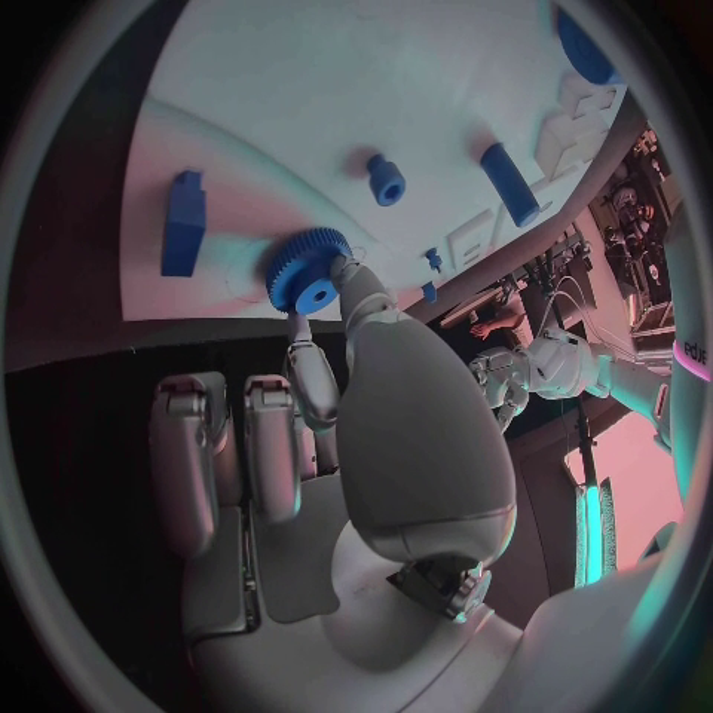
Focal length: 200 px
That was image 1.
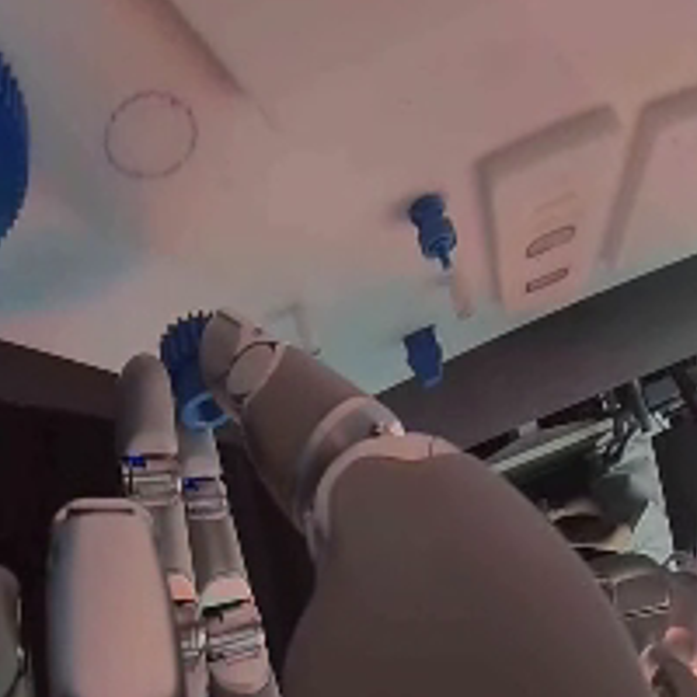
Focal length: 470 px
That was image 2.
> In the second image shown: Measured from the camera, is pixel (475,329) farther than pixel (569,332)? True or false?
False
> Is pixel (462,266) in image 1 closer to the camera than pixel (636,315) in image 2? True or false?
True
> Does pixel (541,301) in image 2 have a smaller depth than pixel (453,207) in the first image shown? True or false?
False
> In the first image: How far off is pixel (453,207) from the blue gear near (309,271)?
Approximately 115 millimeters
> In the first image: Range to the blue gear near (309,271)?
Approximately 114 millimeters
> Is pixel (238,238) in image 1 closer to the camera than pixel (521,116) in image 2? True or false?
True
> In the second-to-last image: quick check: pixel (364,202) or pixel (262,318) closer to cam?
Pixel (364,202)
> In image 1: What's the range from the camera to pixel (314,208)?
Approximately 91 millimeters
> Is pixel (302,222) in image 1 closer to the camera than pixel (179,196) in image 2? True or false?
True
